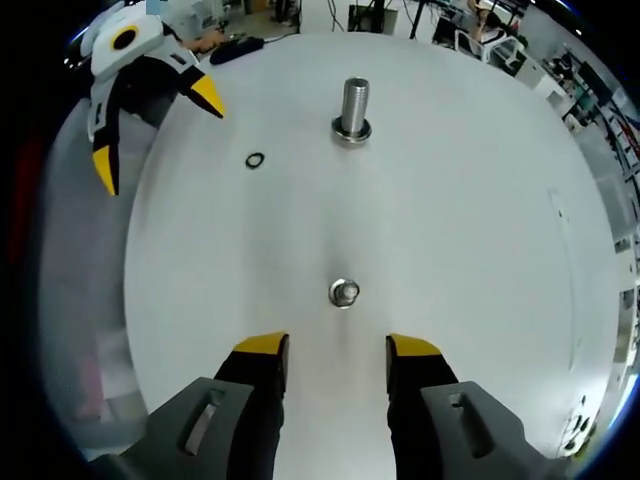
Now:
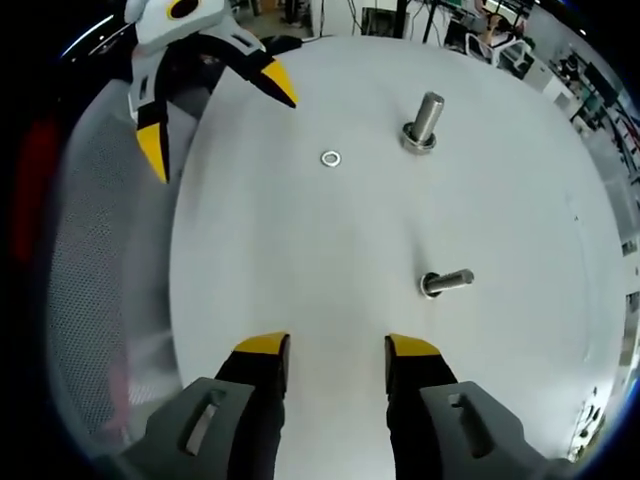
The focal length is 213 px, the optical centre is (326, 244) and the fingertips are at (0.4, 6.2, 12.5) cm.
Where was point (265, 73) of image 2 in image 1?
[194, 89]
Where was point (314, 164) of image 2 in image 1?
[241, 166]
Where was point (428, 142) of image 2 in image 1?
[361, 133]
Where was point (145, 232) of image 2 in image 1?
[106, 240]
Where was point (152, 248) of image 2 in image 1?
[112, 254]
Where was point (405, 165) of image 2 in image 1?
[337, 161]
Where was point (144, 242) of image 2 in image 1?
[105, 249]
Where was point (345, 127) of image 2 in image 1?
[277, 127]
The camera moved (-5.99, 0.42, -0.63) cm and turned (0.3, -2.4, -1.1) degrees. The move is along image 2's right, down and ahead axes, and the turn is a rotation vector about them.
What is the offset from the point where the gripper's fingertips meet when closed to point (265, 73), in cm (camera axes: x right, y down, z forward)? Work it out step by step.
Match in image 1: (194, 89)
Lens distortion: too large to triangulate
Depth ≈ 13.4 cm
Right of the camera ≈ -5.3 cm
Down from the camera ≈ -14.7 cm
From the fingertips = (right, down, depth) − fingertips = (-5.3, -14.7, 13.4) − (0.4, 6.2, 12.5) = (-5.7, -20.9, 0.9) cm
Is that point where the fingertips would close? no
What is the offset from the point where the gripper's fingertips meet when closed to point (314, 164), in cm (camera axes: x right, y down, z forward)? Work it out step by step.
Match in image 1: (241, 166)
Lens distortion: too large to triangulate
Depth ≈ 18.9 cm
Right of the camera ≈ -1.1 cm
Down from the camera ≈ -7.5 cm
From the fingertips = (right, down, depth) − fingertips = (-1.1, -7.5, 18.9) − (0.4, 6.2, 12.5) = (-1.5, -13.7, 6.4) cm
Is that point where the fingertips would close? no
